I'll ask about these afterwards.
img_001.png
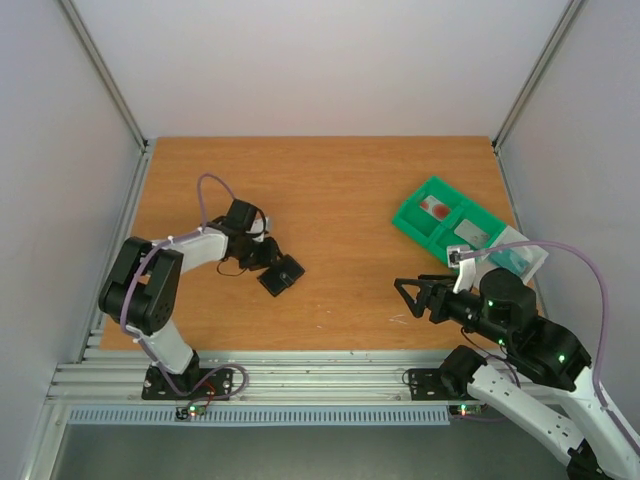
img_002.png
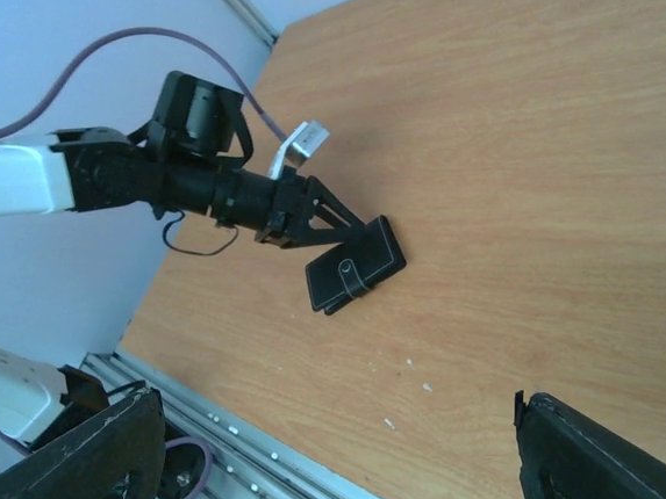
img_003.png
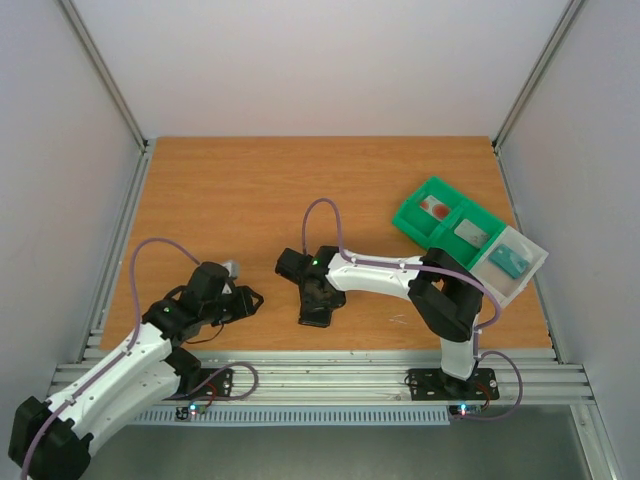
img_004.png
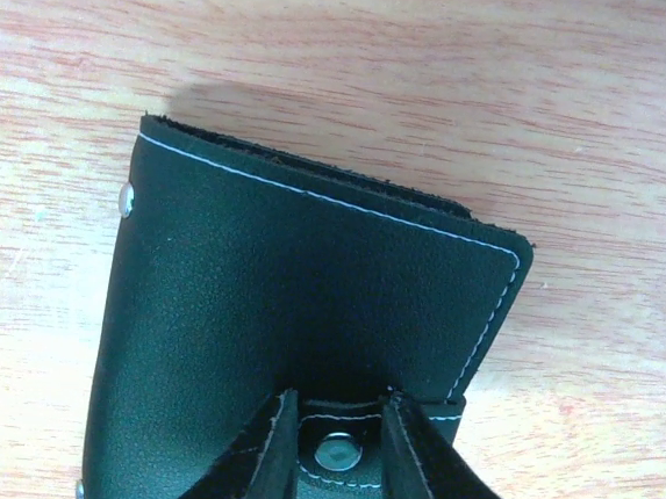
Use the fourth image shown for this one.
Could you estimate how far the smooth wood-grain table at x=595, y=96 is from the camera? 95 millimeters
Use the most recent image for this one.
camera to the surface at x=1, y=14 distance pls 88 millimeters
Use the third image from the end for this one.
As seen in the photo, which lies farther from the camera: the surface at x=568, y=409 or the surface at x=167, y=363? The surface at x=167, y=363
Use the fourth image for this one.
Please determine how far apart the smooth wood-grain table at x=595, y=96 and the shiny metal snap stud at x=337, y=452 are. 92 millimeters
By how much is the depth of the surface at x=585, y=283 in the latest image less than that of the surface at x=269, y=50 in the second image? 904 millimeters
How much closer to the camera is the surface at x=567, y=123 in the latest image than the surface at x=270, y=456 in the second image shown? 358 millimeters
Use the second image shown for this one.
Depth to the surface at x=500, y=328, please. 367 millimeters
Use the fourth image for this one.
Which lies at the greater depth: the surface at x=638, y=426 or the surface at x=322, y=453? The surface at x=638, y=426
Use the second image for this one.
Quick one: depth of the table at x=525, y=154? 430 millimeters
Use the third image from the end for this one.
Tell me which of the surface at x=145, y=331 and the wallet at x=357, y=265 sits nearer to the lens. The wallet at x=357, y=265
